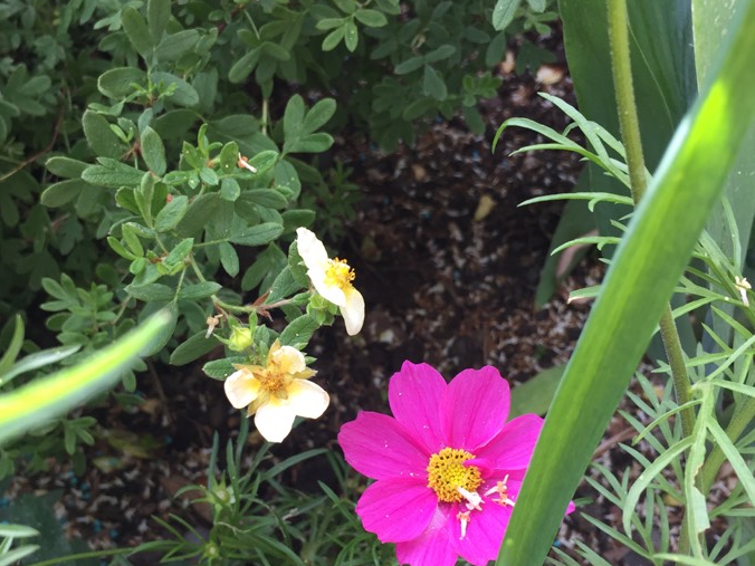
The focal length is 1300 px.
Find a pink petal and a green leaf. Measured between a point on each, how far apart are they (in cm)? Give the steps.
Pink petal: pixel (419, 404), depth ≈ 40.0 cm
Green leaf: pixel (508, 1), depth ≈ 38.9 cm
Difference in the image plane ≈ 12.5 cm
Depth difference = 40.0 - 38.9 = 1.1 cm
Total distance = √(difference in the image plane² + depth difference²) = √(12.5² + 1.1²) = 12.5 cm
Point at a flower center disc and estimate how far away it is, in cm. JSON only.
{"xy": [452, 475], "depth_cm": 40.0}
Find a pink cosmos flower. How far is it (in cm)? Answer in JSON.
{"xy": [441, 467], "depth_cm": 40.2}
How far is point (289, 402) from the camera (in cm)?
35.9
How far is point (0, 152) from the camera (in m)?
0.512
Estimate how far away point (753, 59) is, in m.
0.233
